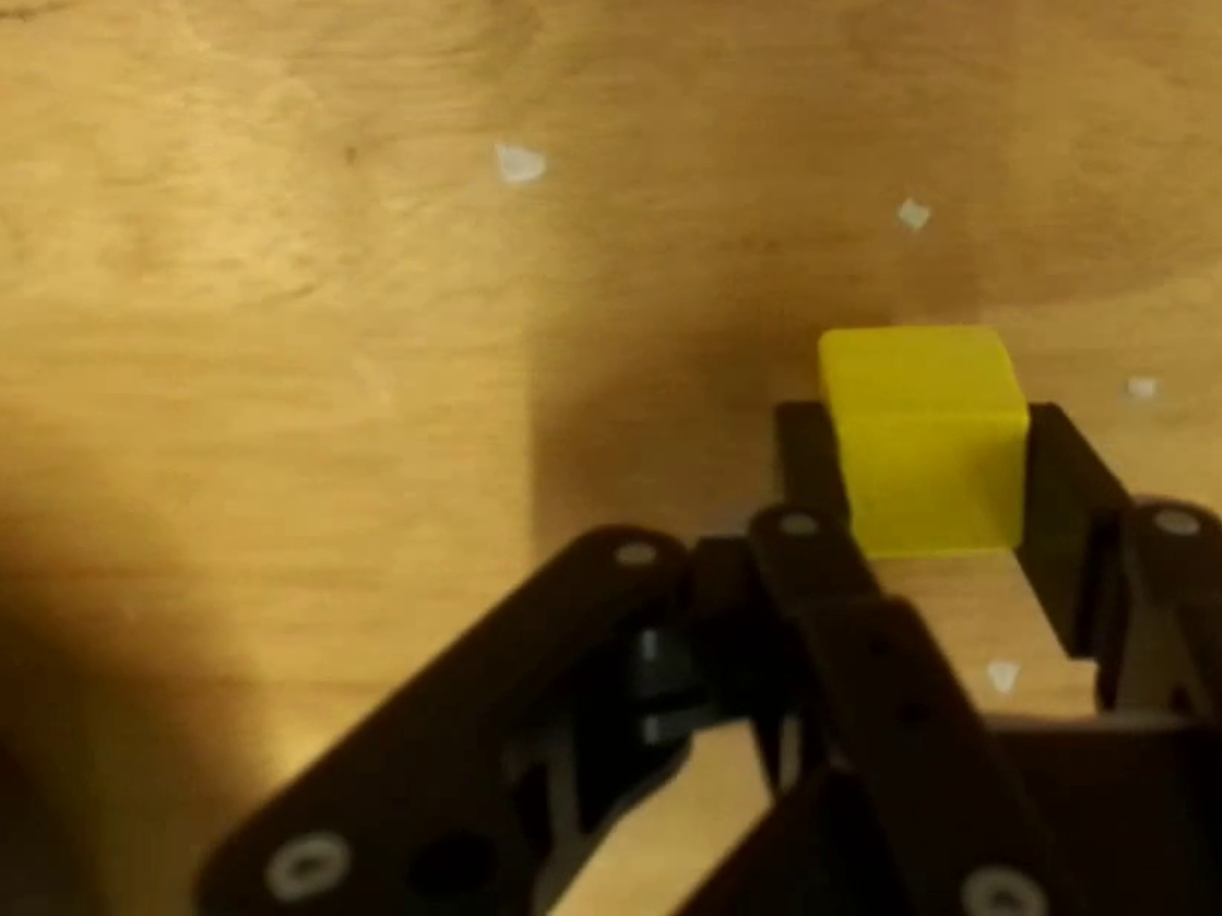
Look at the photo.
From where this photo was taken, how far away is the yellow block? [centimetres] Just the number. 15.7
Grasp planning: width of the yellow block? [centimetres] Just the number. 2.7
